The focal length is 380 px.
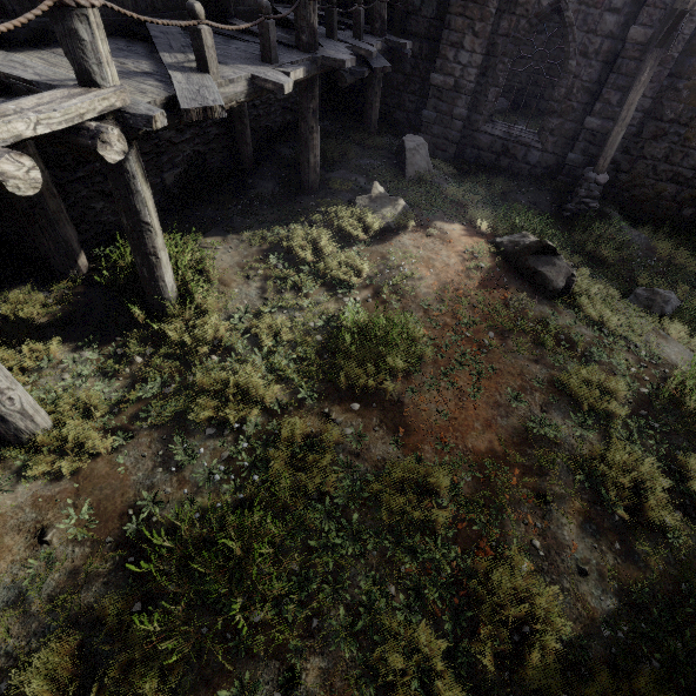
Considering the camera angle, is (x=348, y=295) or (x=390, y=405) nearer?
(x=390, y=405)

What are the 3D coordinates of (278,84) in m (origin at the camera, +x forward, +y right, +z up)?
(5.54, -1.01, 3.85)

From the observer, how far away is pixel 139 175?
178 inches

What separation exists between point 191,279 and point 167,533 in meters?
3.93

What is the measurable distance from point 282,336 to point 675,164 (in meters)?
12.8

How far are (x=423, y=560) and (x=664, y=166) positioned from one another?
1336cm

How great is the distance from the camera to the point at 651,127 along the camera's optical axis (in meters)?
10.5

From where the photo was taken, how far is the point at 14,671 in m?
3.20

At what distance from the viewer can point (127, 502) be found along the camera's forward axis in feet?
13.8

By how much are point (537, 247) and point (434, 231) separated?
211 centimetres

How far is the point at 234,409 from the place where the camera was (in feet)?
16.1

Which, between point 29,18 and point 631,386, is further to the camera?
point 631,386

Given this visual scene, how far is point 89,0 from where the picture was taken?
11.7 feet

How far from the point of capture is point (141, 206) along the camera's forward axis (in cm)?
471

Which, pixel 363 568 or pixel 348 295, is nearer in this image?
pixel 363 568

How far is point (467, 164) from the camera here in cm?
1218

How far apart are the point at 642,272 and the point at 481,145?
20.9ft

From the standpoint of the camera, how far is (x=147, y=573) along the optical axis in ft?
12.4

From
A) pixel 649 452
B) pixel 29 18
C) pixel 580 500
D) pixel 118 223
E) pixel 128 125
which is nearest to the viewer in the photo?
pixel 29 18

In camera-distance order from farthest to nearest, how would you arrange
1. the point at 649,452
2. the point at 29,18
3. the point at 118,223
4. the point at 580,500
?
the point at 118,223 → the point at 649,452 → the point at 580,500 → the point at 29,18

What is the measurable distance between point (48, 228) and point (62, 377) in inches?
93.8

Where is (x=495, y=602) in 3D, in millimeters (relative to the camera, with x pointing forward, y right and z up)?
(3655, 1461, -2513)

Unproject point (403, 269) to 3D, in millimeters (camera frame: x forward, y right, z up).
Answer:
(7013, 1053, 1459)
